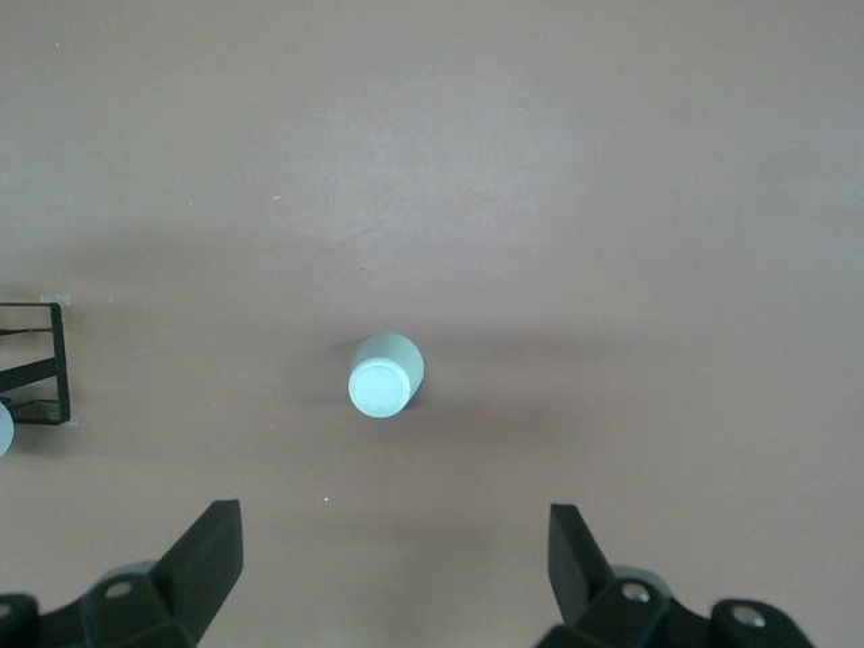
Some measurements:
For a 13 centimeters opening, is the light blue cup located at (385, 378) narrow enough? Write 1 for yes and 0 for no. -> 1
